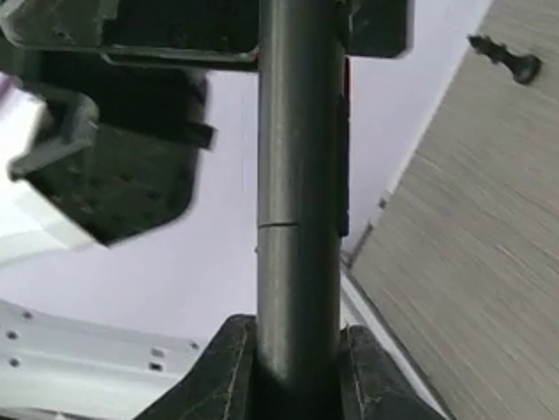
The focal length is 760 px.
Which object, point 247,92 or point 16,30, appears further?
point 247,92

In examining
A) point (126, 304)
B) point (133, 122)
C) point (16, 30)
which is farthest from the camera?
point (126, 304)

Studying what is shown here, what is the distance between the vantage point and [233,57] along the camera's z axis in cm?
19.0

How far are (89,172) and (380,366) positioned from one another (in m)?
0.225

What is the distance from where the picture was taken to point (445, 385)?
1.870ft

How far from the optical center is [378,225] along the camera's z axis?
29.97 inches

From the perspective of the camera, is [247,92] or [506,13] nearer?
[506,13]

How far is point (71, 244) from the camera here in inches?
14.05

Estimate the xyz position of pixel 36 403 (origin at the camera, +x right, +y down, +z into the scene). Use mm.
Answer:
(-151, 121, 477)

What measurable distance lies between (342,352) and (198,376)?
0.078 feet

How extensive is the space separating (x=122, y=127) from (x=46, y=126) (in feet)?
0.186

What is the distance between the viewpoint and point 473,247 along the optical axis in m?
0.602

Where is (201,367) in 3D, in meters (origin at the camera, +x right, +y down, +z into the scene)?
(-0.011, 0.023, 0.111)

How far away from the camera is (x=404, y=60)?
0.790 meters

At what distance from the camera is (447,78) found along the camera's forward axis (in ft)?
2.567

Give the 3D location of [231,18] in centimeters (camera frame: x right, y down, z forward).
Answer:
(-1.1, -4.6, 18.7)

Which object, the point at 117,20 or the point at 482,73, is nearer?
the point at 117,20

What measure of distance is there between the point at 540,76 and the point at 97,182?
0.411 metres

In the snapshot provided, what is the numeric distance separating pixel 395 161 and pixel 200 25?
2.174ft

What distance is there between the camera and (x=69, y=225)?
345mm

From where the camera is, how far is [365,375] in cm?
10.7

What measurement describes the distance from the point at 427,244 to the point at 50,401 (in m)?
0.344

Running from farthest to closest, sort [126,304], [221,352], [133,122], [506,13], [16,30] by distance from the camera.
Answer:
[126,304]
[506,13]
[133,122]
[16,30]
[221,352]
